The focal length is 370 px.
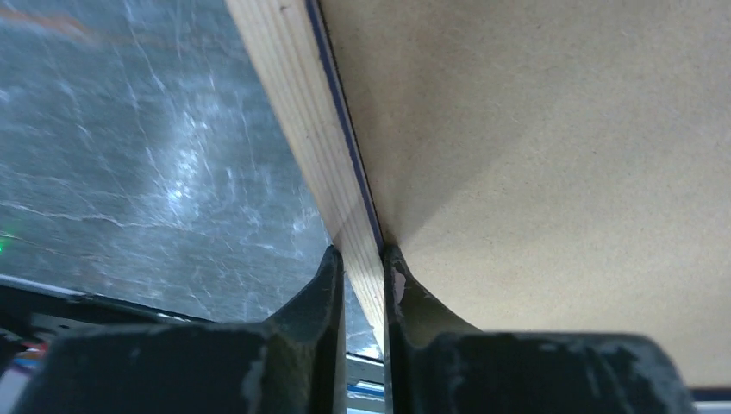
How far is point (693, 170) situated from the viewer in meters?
0.124

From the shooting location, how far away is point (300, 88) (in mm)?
99

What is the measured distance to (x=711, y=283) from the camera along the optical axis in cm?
16.6

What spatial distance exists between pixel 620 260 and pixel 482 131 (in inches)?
3.77

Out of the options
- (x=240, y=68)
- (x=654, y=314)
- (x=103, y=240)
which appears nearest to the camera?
(x=240, y=68)

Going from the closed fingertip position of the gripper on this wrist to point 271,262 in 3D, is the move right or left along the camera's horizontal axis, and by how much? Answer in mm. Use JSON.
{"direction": "left", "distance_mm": 45}

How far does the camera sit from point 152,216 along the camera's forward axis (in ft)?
0.496

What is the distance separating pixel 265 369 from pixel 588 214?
0.143 meters

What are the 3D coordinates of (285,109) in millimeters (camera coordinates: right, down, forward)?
(-24, -27, 102)

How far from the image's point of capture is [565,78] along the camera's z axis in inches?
4.04

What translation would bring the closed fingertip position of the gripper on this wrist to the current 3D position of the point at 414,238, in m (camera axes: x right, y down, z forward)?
(0.020, -0.006, 0.006)

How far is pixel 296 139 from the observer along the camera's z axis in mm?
110

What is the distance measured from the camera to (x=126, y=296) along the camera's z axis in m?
0.206

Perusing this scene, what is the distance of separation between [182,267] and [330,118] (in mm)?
122

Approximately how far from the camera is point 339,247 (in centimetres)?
14.4

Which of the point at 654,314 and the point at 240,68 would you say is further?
the point at 654,314

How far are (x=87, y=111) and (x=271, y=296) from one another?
4.76 inches

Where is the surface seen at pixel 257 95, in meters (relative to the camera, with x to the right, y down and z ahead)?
(-0.033, -0.033, 0.108)

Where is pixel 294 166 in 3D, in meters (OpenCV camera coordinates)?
(-0.027, -0.015, 0.128)

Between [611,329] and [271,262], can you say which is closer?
[271,262]

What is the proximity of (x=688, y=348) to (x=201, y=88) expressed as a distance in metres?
0.273

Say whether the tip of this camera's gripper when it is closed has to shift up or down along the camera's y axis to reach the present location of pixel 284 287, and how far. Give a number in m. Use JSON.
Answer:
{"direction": "down", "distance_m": 0.023}

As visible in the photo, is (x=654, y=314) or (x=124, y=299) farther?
(x=124, y=299)

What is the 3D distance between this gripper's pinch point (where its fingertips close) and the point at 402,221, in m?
0.019

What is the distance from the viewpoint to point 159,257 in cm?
17.5

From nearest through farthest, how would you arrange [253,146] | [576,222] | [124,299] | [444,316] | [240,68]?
[444,316] → [240,68] → [253,146] → [576,222] → [124,299]

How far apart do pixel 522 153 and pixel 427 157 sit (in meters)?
0.031
